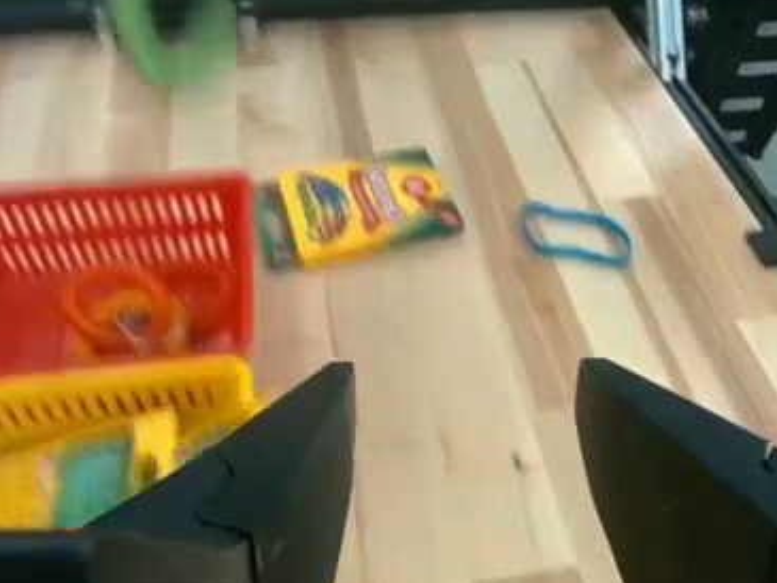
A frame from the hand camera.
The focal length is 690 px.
Input: From the jaws, how far left or right is the red basket @ (7, 243)? A rough figure will do.
Output: left 22cm
Input: Determine if the end effector, advanced 50cm along its pointing direction, would still be short of the red basket @ (7, 243).
Output: nope
